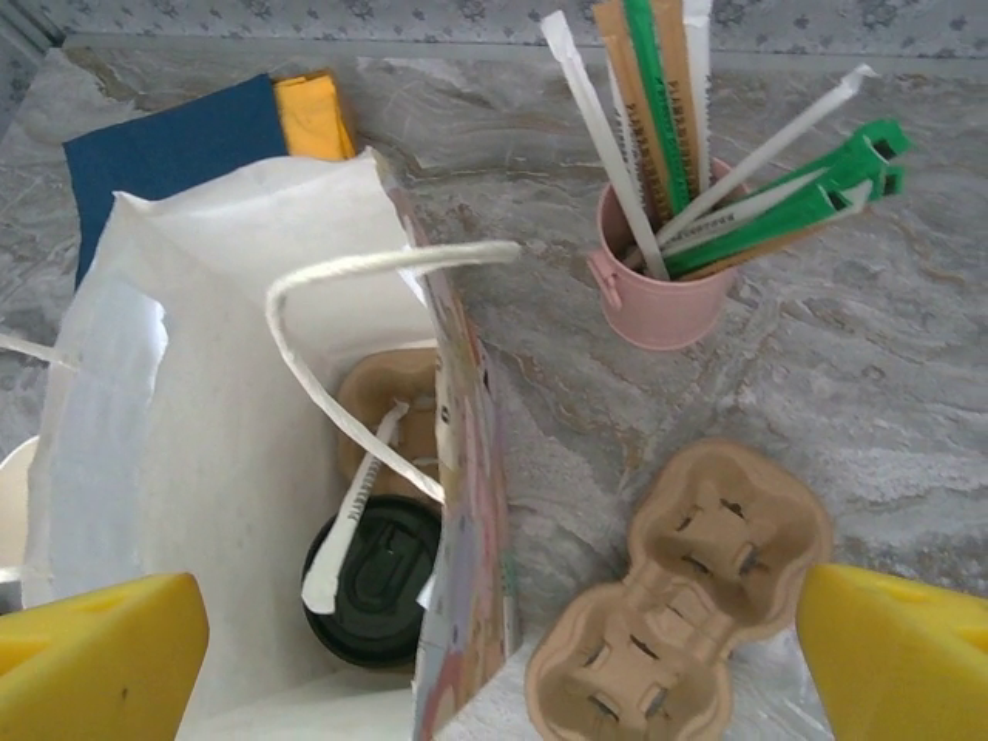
Query: Would the gripper still be short of the white paper bag at pixel (187, 459) after advancing 40 centimetres in the direction it points? (Y/N)
Result: N.
